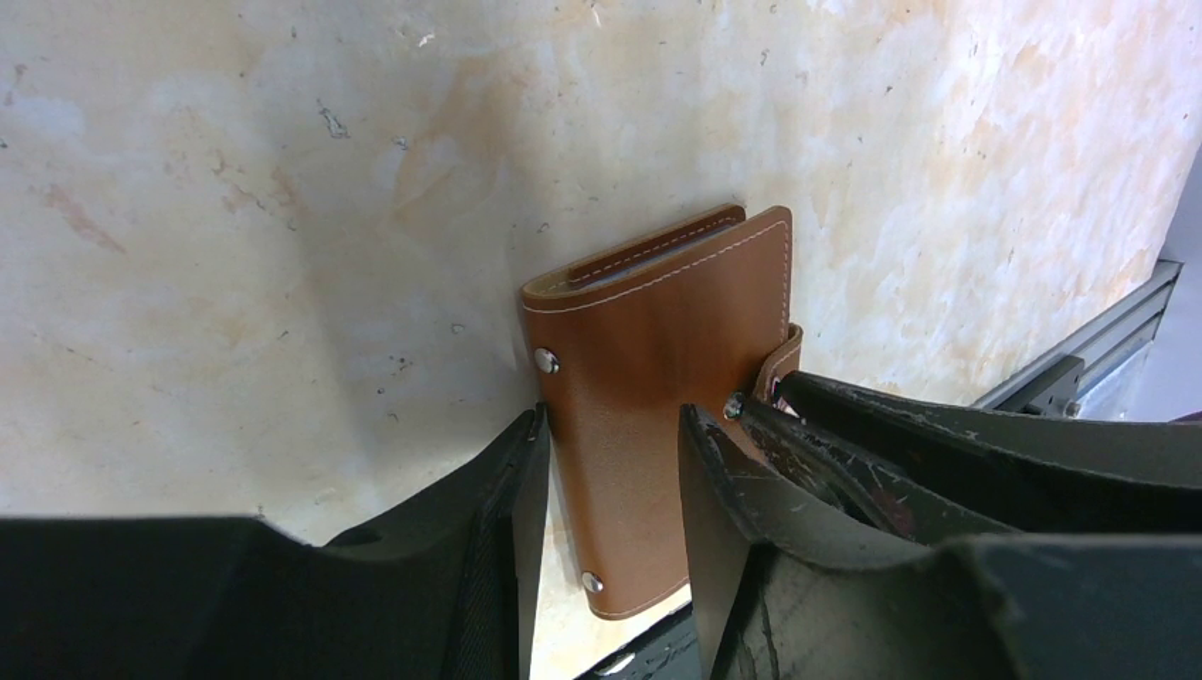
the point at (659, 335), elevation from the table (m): 0.016
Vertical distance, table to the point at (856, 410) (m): 0.048
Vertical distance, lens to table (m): 0.117
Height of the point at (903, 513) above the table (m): 0.074
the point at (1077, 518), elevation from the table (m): 0.097
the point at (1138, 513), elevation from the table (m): 0.105
